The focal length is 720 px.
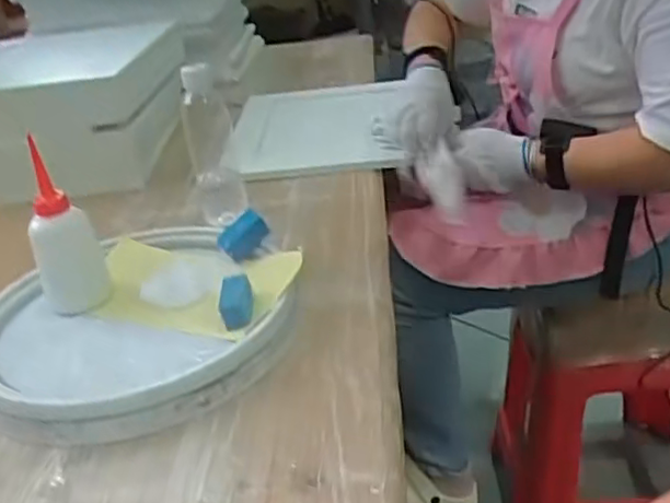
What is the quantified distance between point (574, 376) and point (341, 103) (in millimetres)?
584

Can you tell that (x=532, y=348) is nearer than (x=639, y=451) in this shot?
Yes

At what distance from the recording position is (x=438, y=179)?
908mm

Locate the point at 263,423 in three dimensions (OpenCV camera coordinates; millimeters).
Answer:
(-54, 130, 541)

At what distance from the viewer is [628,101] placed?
88.6 centimetres

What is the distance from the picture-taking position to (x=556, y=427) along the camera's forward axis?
47.89 inches

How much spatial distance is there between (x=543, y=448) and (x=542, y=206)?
52.9 centimetres

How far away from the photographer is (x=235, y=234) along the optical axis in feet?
2.32

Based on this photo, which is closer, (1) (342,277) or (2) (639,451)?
(1) (342,277)

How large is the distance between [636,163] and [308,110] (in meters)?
0.59

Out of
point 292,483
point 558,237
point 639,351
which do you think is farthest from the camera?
point 639,351

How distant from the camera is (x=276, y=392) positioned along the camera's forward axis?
57.1cm

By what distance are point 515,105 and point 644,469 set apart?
90.1cm

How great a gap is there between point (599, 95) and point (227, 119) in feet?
1.50

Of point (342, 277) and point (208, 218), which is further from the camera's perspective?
point (208, 218)

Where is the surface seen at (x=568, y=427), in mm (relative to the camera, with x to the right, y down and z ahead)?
(392, 295, 1204)

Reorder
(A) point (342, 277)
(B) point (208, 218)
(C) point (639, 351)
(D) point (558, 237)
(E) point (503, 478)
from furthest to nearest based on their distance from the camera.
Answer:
(E) point (503, 478) → (C) point (639, 351) → (D) point (558, 237) → (B) point (208, 218) → (A) point (342, 277)

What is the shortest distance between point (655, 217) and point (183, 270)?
609mm

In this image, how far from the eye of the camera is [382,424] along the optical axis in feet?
1.74

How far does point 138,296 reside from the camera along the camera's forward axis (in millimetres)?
707

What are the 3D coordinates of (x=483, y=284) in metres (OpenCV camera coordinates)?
(0.195, 0.044, 0.946)

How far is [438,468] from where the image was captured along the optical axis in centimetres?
108.4

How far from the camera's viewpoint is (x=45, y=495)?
506 mm
